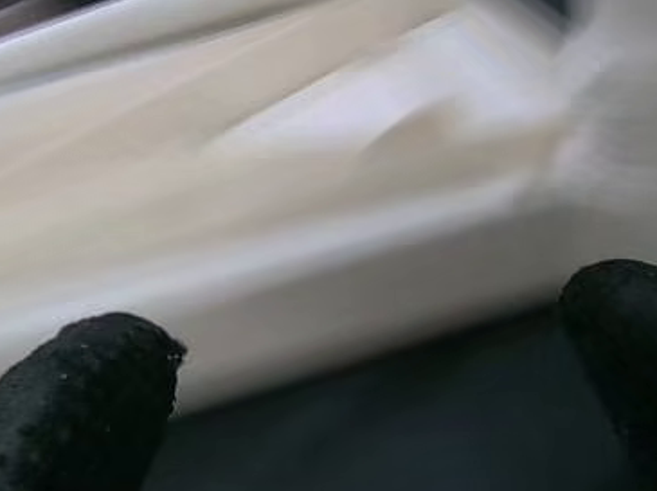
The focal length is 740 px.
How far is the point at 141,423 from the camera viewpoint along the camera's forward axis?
8.7 centimetres

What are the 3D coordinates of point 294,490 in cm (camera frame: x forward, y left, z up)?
(17.9, 0.8, -6.0)

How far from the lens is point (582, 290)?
0.319ft

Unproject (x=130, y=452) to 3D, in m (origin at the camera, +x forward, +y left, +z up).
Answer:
(0.083, 0.022, -0.023)

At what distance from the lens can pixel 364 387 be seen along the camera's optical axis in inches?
7.78

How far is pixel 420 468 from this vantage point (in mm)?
174

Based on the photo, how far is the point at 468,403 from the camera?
18.6cm

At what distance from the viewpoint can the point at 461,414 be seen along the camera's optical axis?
18.3cm

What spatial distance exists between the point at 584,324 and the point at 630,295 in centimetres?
1.1

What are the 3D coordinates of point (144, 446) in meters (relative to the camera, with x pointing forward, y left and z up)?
(0.088, 0.022, -0.024)

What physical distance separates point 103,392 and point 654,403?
0.197 ft

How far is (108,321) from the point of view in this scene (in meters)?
0.09

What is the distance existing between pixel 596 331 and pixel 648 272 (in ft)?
0.03

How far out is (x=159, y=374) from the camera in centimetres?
9.4

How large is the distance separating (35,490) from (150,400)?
0.03m

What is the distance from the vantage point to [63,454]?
67 millimetres
